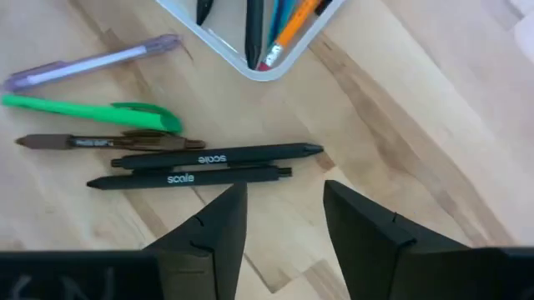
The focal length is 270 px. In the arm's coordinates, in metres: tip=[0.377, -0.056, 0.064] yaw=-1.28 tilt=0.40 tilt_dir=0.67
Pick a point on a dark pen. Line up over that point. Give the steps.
Dark pen: at (254, 37)
Going straight down, the gripper lands at: (299, 178)
Offset right in the picture ≈ -0.025 m
Offset up in the picture ≈ 0.086 m
Picture right, in the arm's axes = (cos(yaw), sin(yaw)) = (cos(-1.28), sin(-1.28)) = (0.287, -0.958)
Picture up, in the arm's axes = (-sin(yaw), cos(yaw)) = (0.958, 0.287)
Move = offset right × picture right + offset up × picture up = -0.025 × (0.287, -0.958) + 0.086 × (0.958, 0.287) = (0.075, 0.049) m
Goal = tip + move = (0.377, -0.056) + (0.075, 0.049) = (0.452, -0.007) m
Length of the move = √(0.075² + 0.049²) = 0.090 m
Lined up to begin with (within 0.02 m)? 0.090 ≥ 0.02, so no
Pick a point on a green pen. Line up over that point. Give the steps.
Green pen: at (138, 115)
Going straight down, the gripper lands at: (299, 178)
Offset right in the picture ≈ -0.107 m
Offset up in the picture ≈ 0.043 m
Picture right, in the arm's axes = (cos(yaw), sin(yaw)) = (cos(-1.28), sin(-1.28)) = (0.287, -0.958)
Picture up, in the arm's axes = (-sin(yaw), cos(yaw)) = (0.958, 0.287)
Move = offset right × picture right + offset up × picture up = -0.107 × (0.287, -0.958) + 0.043 × (0.958, 0.287) = (0.010, 0.115) m
Goal = tip + move = (0.377, -0.056) + (0.010, 0.115) = (0.387, 0.059) m
Length of the move = √(0.010² + 0.115²) = 0.115 m
Lined up to begin with (within 0.02 m)? 0.115 ≥ 0.02, so no
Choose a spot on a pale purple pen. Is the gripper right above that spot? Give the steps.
Pale purple pen: at (58, 70)
Going straight down, the gripper lands at: (299, 178)
Offset right in the picture ≈ -0.174 m
Offset up in the picture ≈ 0.078 m
Picture right, in the arm's axes = (cos(yaw), sin(yaw)) = (cos(-1.28), sin(-1.28)) = (0.287, -0.958)
Picture up, in the arm's axes = (-sin(yaw), cos(yaw)) = (0.958, 0.287)
Move = offset right × picture right + offset up × picture up = -0.174 × (0.287, -0.958) + 0.078 × (0.958, 0.287) = (0.025, 0.189) m
Goal = tip + move = (0.377, -0.056) + (0.025, 0.189) = (0.402, 0.133) m
Length of the move = √(0.025² + 0.189²) = 0.191 m
Lined up (within 0.02 m)? 0.191 ≥ 0.02, so no
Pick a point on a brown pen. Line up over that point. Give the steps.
Brown pen: at (145, 140)
Going straight down, the gripper lands at: (299, 178)
Offset right in the picture ≈ -0.104 m
Offset up in the picture ≈ 0.026 m
Picture right, in the arm's axes = (cos(yaw), sin(yaw)) = (cos(-1.28), sin(-1.28)) = (0.287, -0.958)
Picture up, in the arm's axes = (-sin(yaw), cos(yaw)) = (0.958, 0.287)
Move = offset right × picture right + offset up × picture up = -0.104 × (0.287, -0.958) + 0.026 × (0.958, 0.287) = (-0.005, 0.107) m
Goal = tip + move = (0.377, -0.056) + (-0.005, 0.107) = (0.372, 0.051) m
Length of the move = √((-0.005)² + 0.107²) = 0.107 m
Lined up to begin with (within 0.02 m)? 0.107 ≥ 0.02, so no
